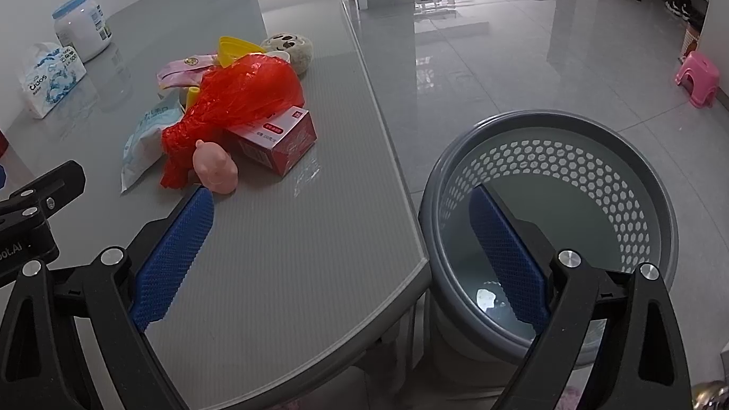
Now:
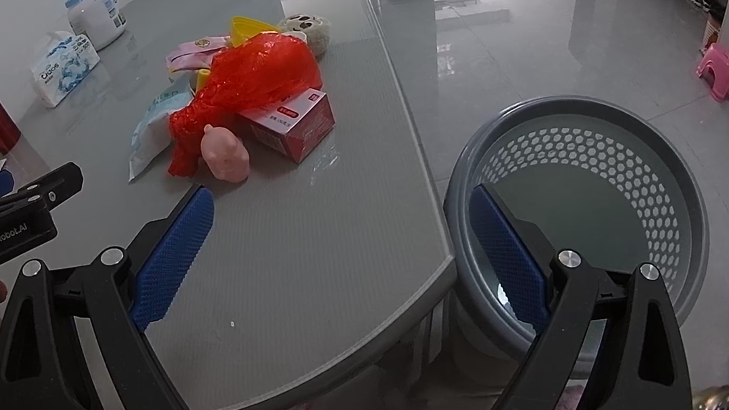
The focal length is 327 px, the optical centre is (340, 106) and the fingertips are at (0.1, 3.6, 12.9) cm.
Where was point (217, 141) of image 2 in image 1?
[208, 155]
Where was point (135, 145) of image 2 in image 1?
[127, 158]
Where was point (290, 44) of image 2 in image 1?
[275, 66]
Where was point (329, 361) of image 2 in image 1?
[317, 356]
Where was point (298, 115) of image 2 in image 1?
[283, 131]
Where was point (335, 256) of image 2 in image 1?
[319, 261]
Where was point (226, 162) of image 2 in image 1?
[216, 175]
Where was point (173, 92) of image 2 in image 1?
[163, 108]
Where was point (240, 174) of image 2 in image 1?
[229, 186]
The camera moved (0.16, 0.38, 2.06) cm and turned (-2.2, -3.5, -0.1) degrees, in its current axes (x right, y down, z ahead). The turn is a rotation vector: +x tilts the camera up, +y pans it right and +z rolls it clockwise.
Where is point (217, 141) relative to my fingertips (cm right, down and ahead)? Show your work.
In image 1: (208, 155)
Lens distortion: too large to triangulate
Depth by eye ~ 22.6 cm
Right of the camera ~ -9.0 cm
Down from the camera ~ 2.5 cm
Offset = (right, down, depth) - fingertips = (-9.0, 2.5, 22.6) - (0.1, 3.6, 12.9) = (-9.1, -1.1, 9.7) cm
Between the fingers? no
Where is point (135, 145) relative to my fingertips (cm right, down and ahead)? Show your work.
In image 1: (127, 158)
Lens distortion: too large to triangulate
Depth by eye ~ 28.2 cm
Right of the camera ~ -20.7 cm
Down from the camera ~ 4.0 cm
Offset = (right, down, depth) - fingertips = (-20.7, 4.0, 28.2) - (0.1, 3.6, 12.9) = (-20.8, 0.4, 15.3) cm
Between the fingers? no
